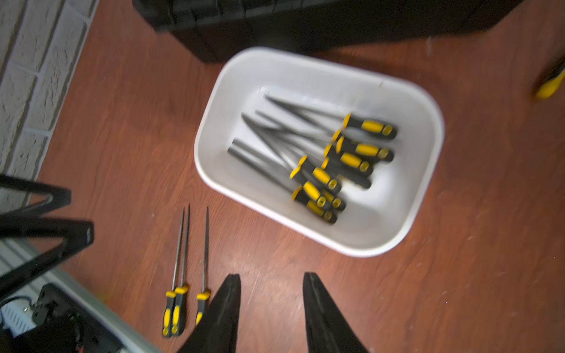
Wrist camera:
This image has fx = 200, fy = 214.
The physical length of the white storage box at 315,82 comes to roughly 0.255 m.
